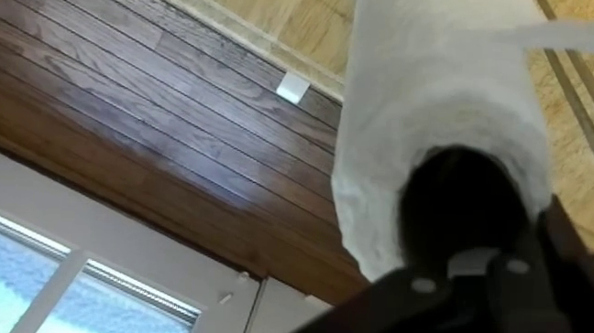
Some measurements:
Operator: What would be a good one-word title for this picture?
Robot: Roll
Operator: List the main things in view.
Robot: White paper roll, wooden boards, light wooden surface, white-framed window, dark gripper
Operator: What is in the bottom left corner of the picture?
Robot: A window with a white frame
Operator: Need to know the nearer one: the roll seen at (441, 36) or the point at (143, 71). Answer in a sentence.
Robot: The roll seen at (441, 36) sits closer.
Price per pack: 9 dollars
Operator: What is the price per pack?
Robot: The price per pack is 9 dollars.
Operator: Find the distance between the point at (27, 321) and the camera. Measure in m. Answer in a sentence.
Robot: It's 1.47 metres away.
